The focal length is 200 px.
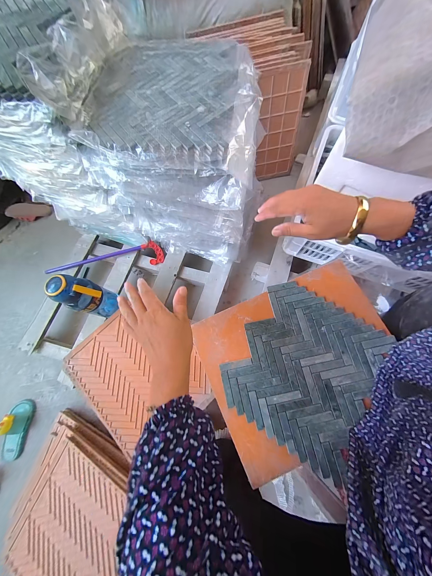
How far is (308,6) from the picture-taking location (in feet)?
2.206

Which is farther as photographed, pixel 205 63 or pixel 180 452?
pixel 205 63

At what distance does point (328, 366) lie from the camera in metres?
0.368

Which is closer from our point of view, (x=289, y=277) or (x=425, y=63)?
(x=425, y=63)

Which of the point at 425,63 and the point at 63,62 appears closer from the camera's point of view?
the point at 425,63

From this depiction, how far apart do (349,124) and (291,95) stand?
51.9 centimetres

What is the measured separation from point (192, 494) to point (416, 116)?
0.478 meters

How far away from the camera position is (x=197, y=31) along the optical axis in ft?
1.916

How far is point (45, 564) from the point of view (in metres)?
0.407

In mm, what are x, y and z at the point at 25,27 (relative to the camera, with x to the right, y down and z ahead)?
(-298, -407, 309)

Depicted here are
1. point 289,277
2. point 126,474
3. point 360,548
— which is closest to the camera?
point 360,548

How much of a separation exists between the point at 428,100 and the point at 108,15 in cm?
54.4

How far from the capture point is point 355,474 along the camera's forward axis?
0.921 feet

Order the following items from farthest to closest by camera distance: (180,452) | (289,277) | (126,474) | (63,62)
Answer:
(289,277), (126,474), (63,62), (180,452)

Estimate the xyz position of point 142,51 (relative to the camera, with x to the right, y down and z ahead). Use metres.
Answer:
(-0.143, -0.462, 0.386)

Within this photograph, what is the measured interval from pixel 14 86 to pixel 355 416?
2.391 feet

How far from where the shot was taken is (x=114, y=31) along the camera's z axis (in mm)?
375

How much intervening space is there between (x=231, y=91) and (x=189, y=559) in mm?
579

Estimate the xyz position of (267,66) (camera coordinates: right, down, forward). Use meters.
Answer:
(0.146, -0.626, 0.560)

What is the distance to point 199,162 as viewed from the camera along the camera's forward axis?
0.340 meters

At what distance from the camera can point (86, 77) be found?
1.096 feet

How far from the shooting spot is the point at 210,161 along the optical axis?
33.3 centimetres

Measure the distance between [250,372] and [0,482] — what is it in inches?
30.90
